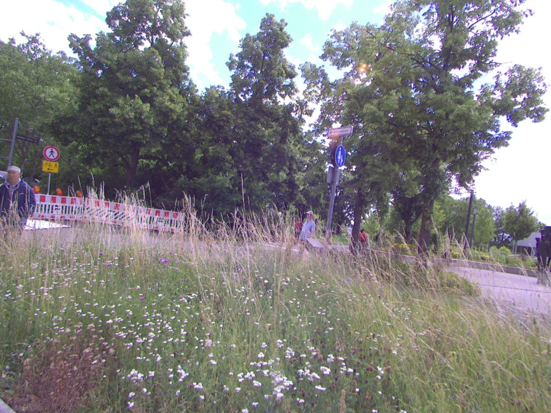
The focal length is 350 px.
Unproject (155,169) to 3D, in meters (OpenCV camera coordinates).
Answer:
(-7.31, -2.18, 21.37)

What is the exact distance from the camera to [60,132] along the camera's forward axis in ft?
53.6

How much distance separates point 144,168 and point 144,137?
4.43 metres

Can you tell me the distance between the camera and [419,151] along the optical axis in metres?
11.3

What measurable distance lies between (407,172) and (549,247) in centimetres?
1172

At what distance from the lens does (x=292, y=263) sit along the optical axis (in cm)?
455

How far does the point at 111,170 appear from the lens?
21.4m

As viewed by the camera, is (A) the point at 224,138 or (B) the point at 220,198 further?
(B) the point at 220,198

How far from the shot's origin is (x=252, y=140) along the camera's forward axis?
1813cm

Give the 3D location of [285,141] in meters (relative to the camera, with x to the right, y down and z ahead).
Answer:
(0.59, -3.52, 19.67)

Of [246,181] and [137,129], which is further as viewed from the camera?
[246,181]

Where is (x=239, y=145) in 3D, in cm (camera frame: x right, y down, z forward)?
(-192, -316, 1888)

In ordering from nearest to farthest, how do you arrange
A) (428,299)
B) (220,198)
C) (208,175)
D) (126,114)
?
1. (428,299)
2. (126,114)
3. (208,175)
4. (220,198)

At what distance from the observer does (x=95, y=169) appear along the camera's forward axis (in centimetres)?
2232

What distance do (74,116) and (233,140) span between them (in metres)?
7.31

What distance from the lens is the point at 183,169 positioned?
811 inches

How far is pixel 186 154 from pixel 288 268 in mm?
13695

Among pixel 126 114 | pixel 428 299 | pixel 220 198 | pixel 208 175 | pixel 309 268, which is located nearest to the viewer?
pixel 309 268

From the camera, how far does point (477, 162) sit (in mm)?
12904

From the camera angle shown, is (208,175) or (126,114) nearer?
(126,114)

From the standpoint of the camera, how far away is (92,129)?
16275 mm

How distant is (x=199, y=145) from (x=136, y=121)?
3.62m

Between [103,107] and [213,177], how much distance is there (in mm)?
5728
